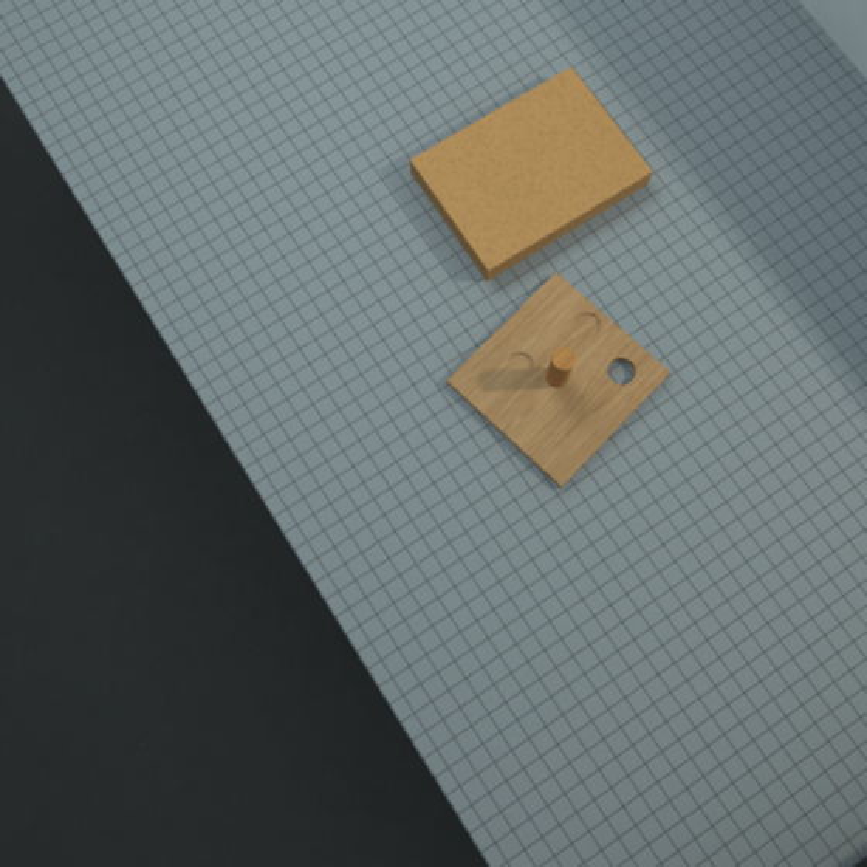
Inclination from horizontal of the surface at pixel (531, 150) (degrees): 0
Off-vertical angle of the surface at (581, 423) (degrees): 90
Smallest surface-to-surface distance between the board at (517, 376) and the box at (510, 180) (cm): 3.7
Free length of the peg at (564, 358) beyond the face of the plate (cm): 6.7
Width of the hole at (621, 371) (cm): 3.3
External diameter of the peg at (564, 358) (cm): 2.6
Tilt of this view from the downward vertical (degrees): 14
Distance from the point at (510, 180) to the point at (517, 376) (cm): 24.0
